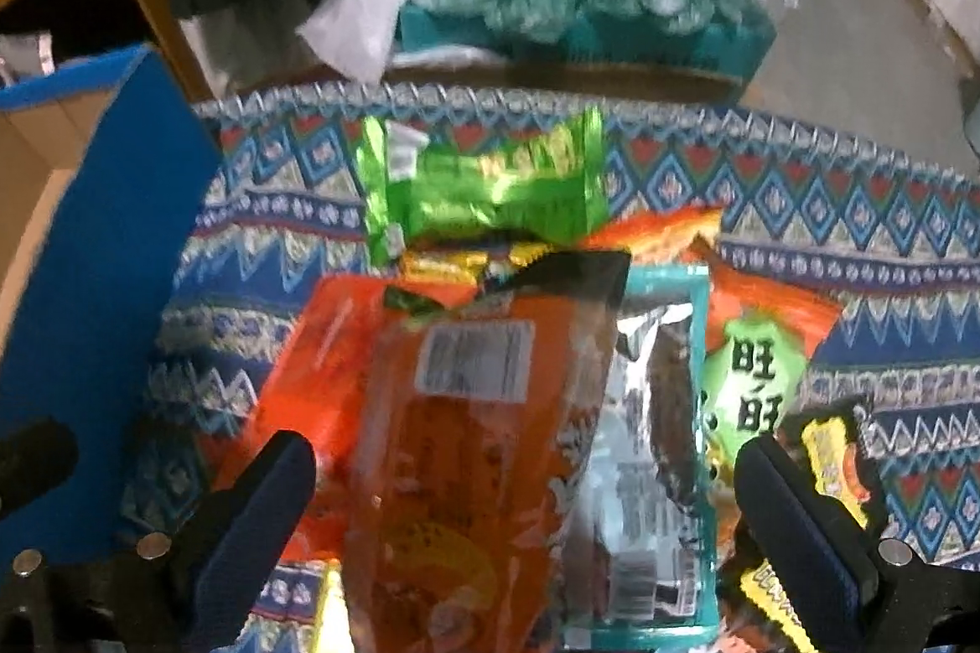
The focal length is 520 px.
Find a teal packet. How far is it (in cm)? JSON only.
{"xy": [639, 550], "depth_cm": 17.5}
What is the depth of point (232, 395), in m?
0.232
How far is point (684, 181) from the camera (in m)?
0.299
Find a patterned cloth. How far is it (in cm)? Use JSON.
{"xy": [937, 338], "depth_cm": 26.2}
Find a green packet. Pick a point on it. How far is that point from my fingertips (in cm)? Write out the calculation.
Where the fingertips would meet: pixel (527, 438), depth ≈ 12.9 cm
Green packet: pixel (541, 186), depth ≈ 24.9 cm
Ahead = object depth - fingertip depth = 24.9 - 12.9 = 12.0 cm
Right of the fingertips ≈ 0.8 cm
Down from the fingertips ≈ -9.0 cm
Distance = sqrt(ahead^2 + right^2 + down^2) = sqrt(12.0^2 + 0.8^2 + (-9.0)^2) = 15.0 cm
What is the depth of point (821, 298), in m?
0.214
